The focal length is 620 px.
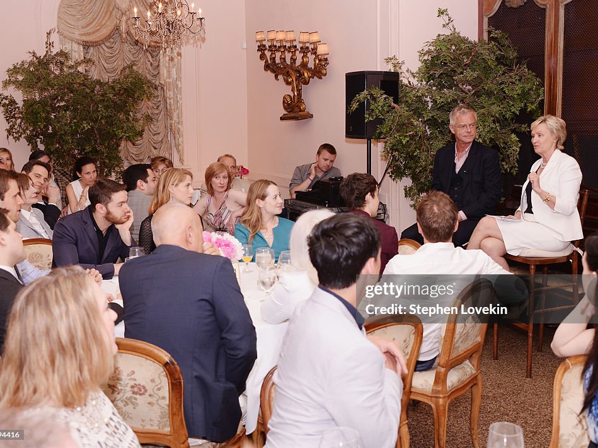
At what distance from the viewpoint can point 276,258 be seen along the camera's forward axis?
161 inches

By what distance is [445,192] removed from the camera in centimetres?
536

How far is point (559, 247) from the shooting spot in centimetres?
440

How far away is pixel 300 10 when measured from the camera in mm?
8266

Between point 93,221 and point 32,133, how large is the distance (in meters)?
4.54

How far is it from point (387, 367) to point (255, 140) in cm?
826

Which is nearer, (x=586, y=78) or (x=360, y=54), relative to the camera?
(x=586, y=78)

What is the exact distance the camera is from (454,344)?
2835 mm

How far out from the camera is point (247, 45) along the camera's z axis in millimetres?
9891

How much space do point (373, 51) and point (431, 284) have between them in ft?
14.0

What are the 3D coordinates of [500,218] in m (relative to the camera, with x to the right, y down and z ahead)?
(1.50, -0.04, 4.67)

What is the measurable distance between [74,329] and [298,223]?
1.36m

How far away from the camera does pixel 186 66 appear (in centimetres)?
962

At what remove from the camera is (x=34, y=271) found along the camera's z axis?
3505mm

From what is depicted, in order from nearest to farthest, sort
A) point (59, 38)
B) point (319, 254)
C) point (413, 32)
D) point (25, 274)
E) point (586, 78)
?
1. point (319, 254)
2. point (25, 274)
3. point (586, 78)
4. point (413, 32)
5. point (59, 38)

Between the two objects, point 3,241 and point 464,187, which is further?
point 464,187

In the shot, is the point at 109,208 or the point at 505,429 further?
the point at 109,208

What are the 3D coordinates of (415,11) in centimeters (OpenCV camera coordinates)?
(117, -214, 627)

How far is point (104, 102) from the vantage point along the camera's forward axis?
753 centimetres

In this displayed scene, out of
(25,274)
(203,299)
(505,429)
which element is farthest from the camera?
(25,274)

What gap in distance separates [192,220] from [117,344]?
0.73 m

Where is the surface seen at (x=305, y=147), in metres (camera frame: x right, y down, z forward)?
(0.09, -1.04, 8.45)

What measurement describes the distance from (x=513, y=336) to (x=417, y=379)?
7.46ft
